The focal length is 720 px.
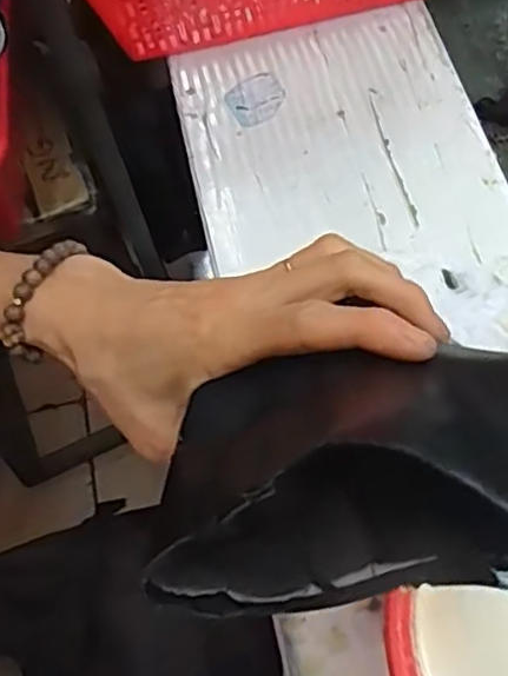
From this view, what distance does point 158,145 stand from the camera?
3.493 ft

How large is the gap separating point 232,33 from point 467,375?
455 mm

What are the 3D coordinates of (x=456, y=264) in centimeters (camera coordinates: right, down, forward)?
(14.5, -5.4, 49.6)

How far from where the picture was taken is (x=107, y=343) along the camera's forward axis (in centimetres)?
31.7

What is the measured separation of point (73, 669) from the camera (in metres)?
0.480

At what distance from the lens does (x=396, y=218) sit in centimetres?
53.0

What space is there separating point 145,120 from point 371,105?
1.776ft

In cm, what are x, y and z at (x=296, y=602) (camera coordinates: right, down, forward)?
(1.6, 8.6, 25.1)

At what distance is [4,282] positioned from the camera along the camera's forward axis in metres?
0.343

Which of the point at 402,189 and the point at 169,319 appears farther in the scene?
the point at 402,189

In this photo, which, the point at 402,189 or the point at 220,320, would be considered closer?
the point at 220,320

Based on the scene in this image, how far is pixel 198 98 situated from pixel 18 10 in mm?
172

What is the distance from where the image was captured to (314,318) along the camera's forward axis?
0.860 ft

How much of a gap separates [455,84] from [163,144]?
0.584 metres

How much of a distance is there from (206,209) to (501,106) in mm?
268

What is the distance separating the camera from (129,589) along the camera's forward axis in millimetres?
504

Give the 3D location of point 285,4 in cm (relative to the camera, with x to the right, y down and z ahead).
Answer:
(2.7, -28.0, 57.4)

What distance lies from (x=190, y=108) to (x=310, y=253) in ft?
1.071

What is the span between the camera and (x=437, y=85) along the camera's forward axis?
0.570 m

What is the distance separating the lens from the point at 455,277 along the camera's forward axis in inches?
19.38
